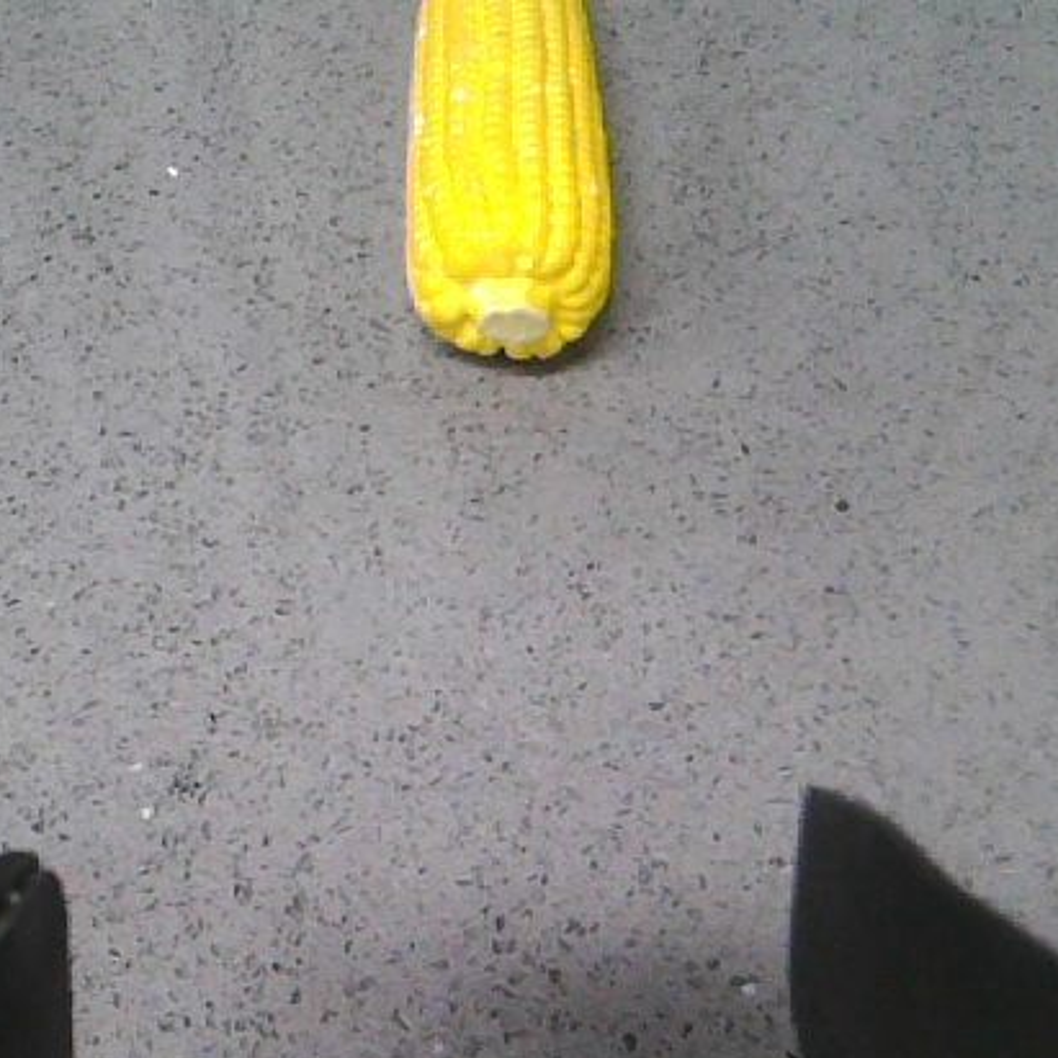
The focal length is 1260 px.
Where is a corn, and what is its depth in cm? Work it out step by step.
Position in the image: (510, 166)
Opposite edges: (408, 178), (608, 178)
Apparent size = 608 - 408 = 200 px
Physical size ≈ 4.9 cm
Distance from the camera = focal length * physical size / apparent size = 1260 * 4.9 / 200 = 30.9 cm
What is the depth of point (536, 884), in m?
0.26
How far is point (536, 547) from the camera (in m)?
0.30
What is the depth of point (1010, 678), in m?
0.29
